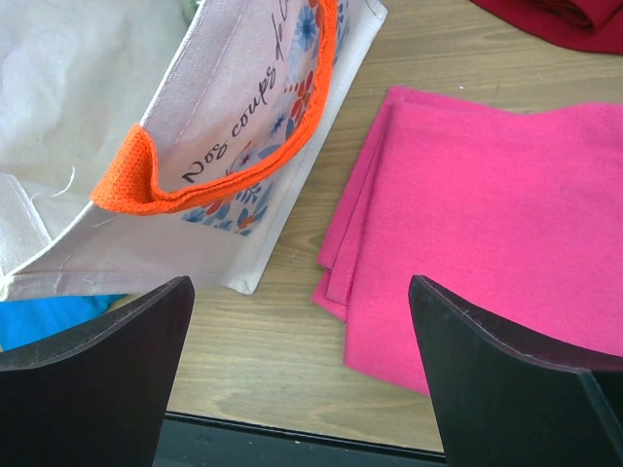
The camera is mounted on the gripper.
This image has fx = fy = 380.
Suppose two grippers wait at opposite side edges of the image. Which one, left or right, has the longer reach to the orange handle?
right
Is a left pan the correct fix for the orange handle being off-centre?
yes
